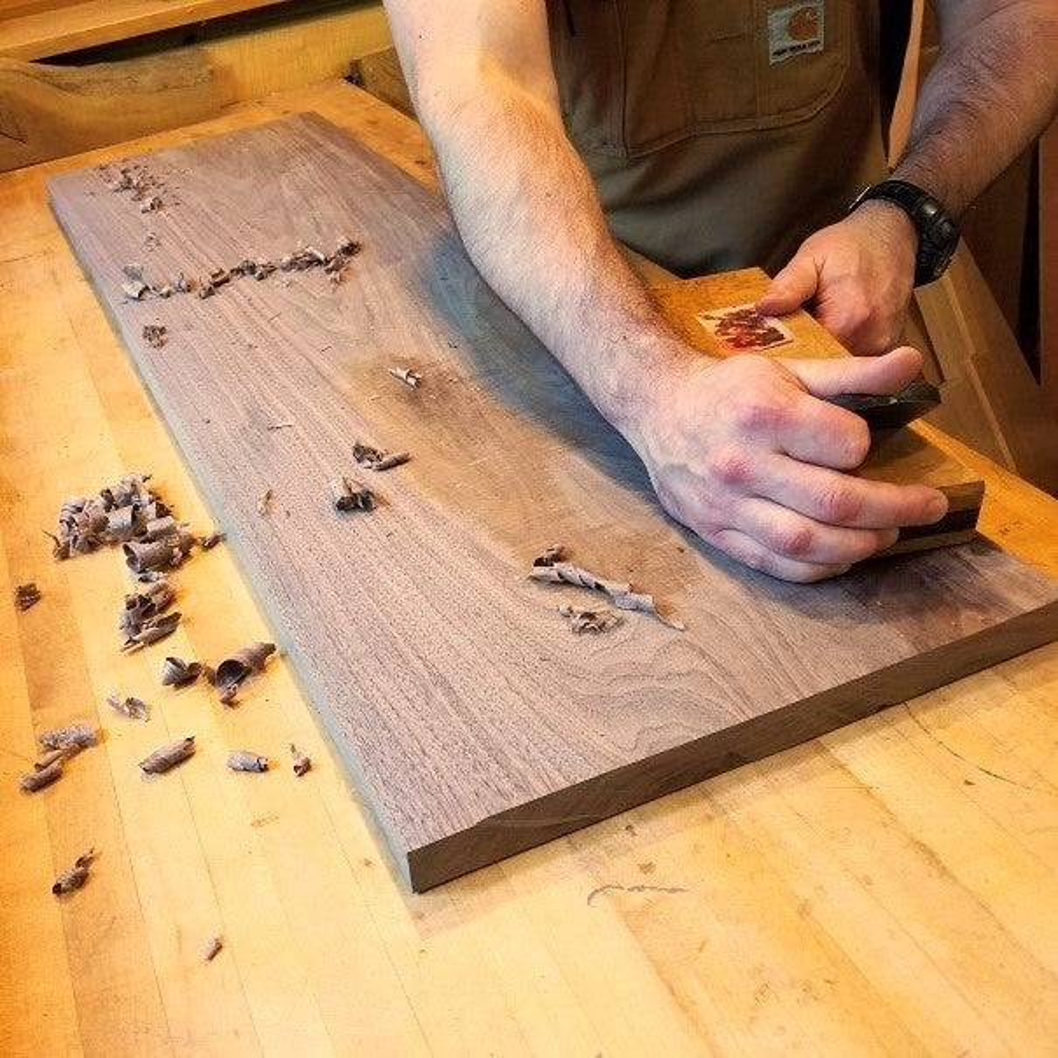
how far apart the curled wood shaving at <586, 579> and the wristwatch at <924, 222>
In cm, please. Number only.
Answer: 33.0
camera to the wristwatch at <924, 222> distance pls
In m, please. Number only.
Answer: 0.981
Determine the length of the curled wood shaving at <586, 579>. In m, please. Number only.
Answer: 0.067
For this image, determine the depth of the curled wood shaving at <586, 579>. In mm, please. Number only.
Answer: 772
